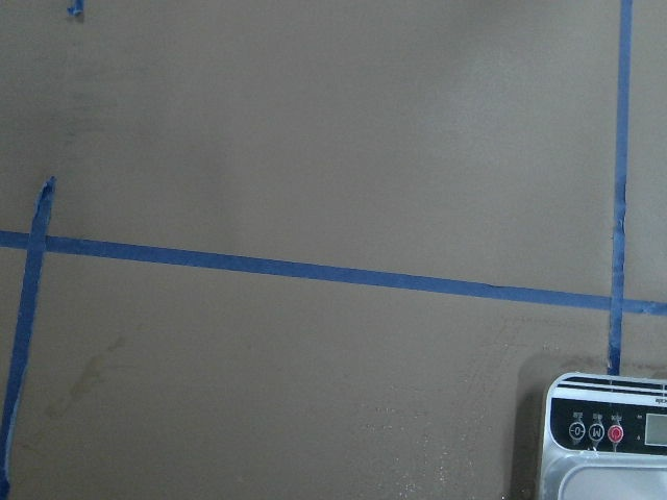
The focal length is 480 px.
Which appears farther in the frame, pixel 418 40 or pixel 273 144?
pixel 418 40

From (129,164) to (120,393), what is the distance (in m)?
0.15

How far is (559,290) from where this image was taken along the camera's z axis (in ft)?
1.16

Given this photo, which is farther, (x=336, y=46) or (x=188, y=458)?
(x=336, y=46)

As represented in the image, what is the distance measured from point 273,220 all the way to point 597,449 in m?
0.27

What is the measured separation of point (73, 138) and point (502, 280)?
30.6 cm

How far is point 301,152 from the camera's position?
0.33 metres

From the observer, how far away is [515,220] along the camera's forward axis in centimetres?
35.4

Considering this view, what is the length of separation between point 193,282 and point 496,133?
24.0 centimetres

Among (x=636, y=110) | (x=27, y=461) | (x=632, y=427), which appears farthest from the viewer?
(x=636, y=110)

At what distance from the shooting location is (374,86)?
0.34 m

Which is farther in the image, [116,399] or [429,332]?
[429,332]

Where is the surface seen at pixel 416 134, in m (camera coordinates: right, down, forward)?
(0.059, -0.084, 0.347)

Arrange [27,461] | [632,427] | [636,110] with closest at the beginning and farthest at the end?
[27,461]
[632,427]
[636,110]

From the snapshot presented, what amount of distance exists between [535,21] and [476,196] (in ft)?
0.48

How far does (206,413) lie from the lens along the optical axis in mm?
310

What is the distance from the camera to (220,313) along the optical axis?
12.46 inches

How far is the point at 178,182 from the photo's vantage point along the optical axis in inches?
12.55

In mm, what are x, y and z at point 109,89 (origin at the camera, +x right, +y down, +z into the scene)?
(-146, -107, 316)

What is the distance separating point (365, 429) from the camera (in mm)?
325

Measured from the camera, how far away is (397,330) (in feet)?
1.09

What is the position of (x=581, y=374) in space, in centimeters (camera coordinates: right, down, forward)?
(16.9, 8.3, 33.1)

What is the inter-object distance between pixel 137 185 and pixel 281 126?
10.3 cm
